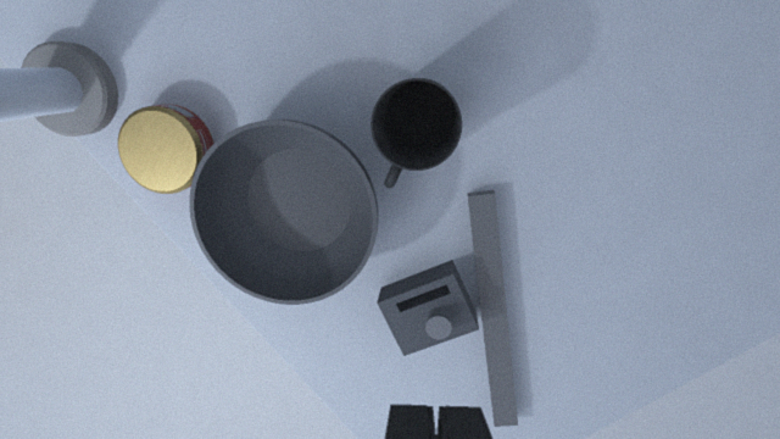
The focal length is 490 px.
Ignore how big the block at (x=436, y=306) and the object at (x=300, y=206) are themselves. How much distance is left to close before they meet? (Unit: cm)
about 4.1 cm
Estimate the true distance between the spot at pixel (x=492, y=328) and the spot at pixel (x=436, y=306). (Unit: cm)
about 7.2 cm
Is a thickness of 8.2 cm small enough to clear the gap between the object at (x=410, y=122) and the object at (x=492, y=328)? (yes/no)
no
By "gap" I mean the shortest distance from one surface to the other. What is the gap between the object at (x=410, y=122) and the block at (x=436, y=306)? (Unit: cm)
about 10.4 cm
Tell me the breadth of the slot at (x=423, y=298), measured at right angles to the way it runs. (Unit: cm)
about 1.1 cm
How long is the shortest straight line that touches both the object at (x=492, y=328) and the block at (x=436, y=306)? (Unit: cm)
about 0.4 cm
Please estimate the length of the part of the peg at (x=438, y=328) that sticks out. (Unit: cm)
about 1.8 cm
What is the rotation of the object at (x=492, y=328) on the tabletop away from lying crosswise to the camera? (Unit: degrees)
about 81 degrees
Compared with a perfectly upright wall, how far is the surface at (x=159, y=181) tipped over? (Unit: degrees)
about 90 degrees
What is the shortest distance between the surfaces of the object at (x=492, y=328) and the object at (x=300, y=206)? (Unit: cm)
about 8.9 cm
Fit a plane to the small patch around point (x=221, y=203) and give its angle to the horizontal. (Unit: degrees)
about 56 degrees
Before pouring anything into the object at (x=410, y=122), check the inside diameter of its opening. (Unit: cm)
about 6.8 cm
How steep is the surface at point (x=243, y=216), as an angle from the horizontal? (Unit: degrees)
about 39 degrees
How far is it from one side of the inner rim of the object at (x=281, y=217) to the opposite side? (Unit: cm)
about 16.5 cm
